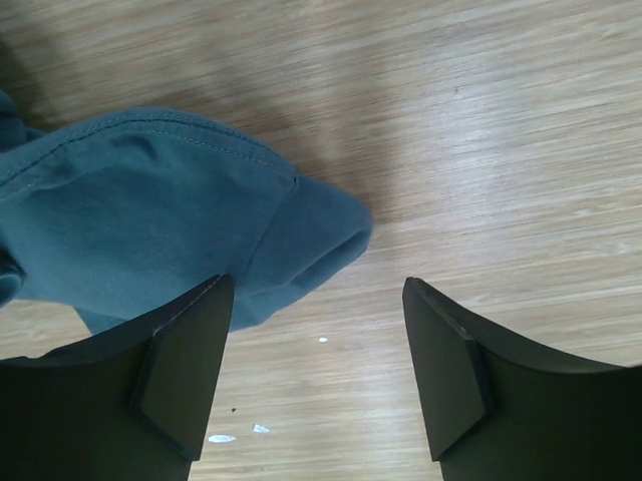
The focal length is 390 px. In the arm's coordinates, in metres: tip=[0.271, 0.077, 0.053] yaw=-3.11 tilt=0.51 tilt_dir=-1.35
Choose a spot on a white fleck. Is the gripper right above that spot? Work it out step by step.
White fleck: pixel (219, 438)
Going straight down, the gripper lands at: (321, 262)
Offset right in the picture ≈ -0.065 m
Offset up in the picture ≈ -0.135 m
Picture right, in the arm's axes = (cos(yaw), sin(yaw)) = (cos(-3.11), sin(-3.11)) = (-1.000, -0.032)
Picture up, in the arm's axes = (-sin(yaw), cos(yaw)) = (0.032, -1.000)
Move = offset right * picture right + offset up * picture up = -0.065 * (-1.000, -0.032) + (-0.135) * (0.032, -1.000) = (0.061, 0.137) m
New position = tip + move = (0.271, 0.077) + (0.061, 0.137) = (0.332, 0.214) m
Length of the move = sqrt(0.061^2 + 0.137^2) = 0.150 m
Lined up (within 0.02 m)? 0.150 >= 0.02, so no
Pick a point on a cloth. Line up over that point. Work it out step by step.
Cloth: pixel (127, 205)
Going straight down, the gripper lands at: (321, 262)
Offset right in the picture ≈ -0.073 m
Offset up in the picture ≈ 0.028 m
Picture right, in the arm's axes = (cos(yaw), sin(yaw)) = (cos(-3.11), sin(-3.11)) = (-1.000, -0.032)
Picture up, in the arm's axes = (-sin(yaw), cos(yaw)) = (0.032, -1.000)
Move = offset right * picture right + offset up * picture up = -0.073 * (-1.000, -0.032) + 0.028 * (0.032, -1.000) = (0.074, -0.026) m
New position = tip + move = (0.271, 0.077) + (0.074, -0.026) = (0.345, 0.051) m
Length of the move = sqrt(0.074^2 + (-0.026)^2) = 0.078 m
Lined up before the move (within 0.02 m)? 0.078 >= 0.02, so no
